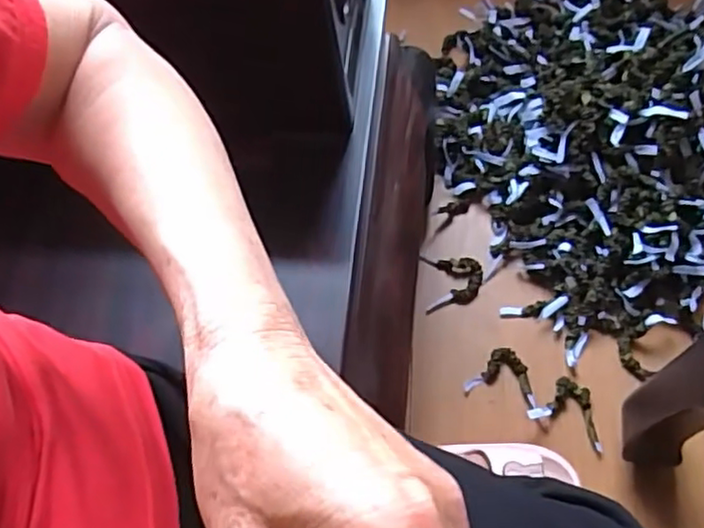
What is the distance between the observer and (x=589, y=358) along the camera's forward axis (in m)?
0.90

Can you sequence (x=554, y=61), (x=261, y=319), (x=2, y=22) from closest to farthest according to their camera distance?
(x=261, y=319) → (x=2, y=22) → (x=554, y=61)

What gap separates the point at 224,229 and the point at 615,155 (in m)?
0.78

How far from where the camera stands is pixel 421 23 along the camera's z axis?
1.30 meters

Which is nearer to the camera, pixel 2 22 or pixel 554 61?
pixel 2 22

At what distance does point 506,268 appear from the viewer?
0.97 metres

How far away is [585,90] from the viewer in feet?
2.92

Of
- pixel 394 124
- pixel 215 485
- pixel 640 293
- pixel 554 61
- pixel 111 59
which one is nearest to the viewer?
pixel 215 485

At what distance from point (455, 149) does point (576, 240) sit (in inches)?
9.47

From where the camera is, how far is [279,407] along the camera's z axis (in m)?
0.18

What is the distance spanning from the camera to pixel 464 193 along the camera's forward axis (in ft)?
3.33

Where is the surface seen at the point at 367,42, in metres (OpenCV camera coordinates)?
(0.017, -0.228, 0.666)

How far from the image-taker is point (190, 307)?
210 millimetres

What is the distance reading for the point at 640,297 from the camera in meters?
0.88

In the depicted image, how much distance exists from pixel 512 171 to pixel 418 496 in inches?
33.91

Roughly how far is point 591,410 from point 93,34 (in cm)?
78.2

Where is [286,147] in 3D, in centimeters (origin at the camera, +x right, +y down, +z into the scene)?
(-6.2, -11.4, 63.5)

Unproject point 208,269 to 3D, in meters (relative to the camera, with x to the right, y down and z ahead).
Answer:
(-0.048, 0.002, 0.221)

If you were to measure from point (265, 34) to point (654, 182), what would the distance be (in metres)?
0.60

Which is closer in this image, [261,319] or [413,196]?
[261,319]

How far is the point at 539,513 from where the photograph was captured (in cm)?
43.1

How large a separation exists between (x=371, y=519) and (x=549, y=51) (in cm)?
99.0
